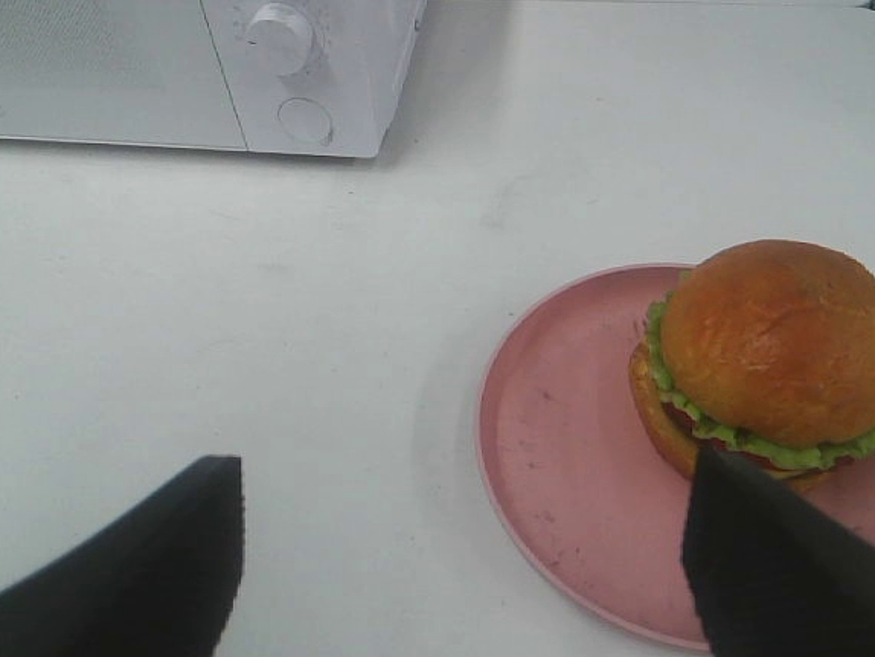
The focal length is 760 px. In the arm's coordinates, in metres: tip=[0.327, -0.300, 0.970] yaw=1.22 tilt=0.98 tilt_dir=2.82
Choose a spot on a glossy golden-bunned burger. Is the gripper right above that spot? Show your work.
Glossy golden-bunned burger: pixel (779, 363)
Going straight down, the gripper lands: below the image
Offset right in the image ≈ 0.129 m
Offset up in the image ≈ 0.119 m
Image right, in the arm's axes = (cos(yaw), sin(yaw)) = (cos(1.22), sin(1.22)) = (0.344, 0.939)
Image up, in the arm's axes = (-sin(yaw), cos(yaw)) = (-0.939, 0.344)
Move = offset right * image right + offset up * image up = 0.129 * (0.344, 0.939) + 0.119 * (-0.939, 0.344) = (-0.067, 0.162) m
New position = tip + move = (0.327, -0.300) + (-0.067, 0.162) = (0.260, -0.138) m
Length of the move = sqrt((-0.067)^2 + 0.162^2) = 0.175 m
Lined up (within 0.02 m)? 0.175 >= 0.02, so no
